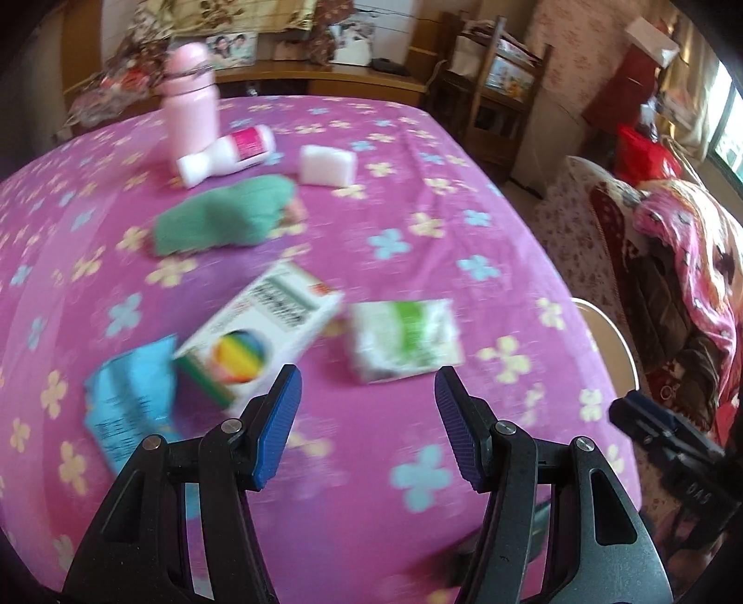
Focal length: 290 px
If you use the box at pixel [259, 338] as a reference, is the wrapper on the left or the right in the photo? Right
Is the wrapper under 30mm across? No
